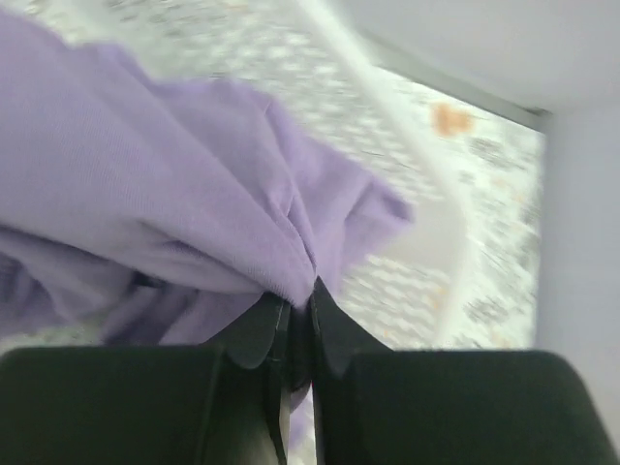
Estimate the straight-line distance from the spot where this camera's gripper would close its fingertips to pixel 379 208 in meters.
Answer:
0.11

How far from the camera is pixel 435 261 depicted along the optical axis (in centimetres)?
41.5

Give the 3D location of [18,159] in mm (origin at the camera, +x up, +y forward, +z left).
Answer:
(26, 127, 96)

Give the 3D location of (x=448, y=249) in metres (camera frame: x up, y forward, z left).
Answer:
(-0.015, 0.428, -0.165)

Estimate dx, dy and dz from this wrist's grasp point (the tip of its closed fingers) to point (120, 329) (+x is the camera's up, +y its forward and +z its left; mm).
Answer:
(-28, 35, 87)

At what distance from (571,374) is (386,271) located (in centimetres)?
34.0

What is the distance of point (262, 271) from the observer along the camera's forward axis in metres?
0.12

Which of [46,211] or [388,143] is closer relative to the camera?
[46,211]

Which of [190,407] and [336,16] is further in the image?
[336,16]

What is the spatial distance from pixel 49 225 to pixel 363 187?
0.542 ft

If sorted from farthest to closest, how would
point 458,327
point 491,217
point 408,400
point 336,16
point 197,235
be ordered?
point 491,217, point 458,327, point 336,16, point 197,235, point 408,400

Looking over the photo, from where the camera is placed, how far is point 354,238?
247mm

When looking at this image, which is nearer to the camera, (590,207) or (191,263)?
(191,263)

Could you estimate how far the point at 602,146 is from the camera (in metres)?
0.54

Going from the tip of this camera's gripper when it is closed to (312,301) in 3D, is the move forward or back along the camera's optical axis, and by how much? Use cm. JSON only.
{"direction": "back", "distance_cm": 3.8}

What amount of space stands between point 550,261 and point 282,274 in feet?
1.98

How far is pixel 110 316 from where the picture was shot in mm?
184

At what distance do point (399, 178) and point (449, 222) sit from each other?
97 millimetres

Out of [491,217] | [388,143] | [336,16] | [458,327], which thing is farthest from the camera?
[491,217]

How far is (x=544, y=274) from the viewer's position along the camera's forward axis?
58.0 cm

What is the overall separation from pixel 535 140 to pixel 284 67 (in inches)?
17.38

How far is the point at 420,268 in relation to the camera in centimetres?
40.0

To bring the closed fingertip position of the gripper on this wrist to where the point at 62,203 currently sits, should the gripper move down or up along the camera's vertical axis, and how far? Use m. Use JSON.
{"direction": "up", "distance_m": 0.029}

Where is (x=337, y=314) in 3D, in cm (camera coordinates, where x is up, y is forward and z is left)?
(-2.1, 10.0, -0.9)

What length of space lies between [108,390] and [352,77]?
342 mm

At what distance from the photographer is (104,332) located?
7.29 inches

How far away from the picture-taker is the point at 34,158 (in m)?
0.13
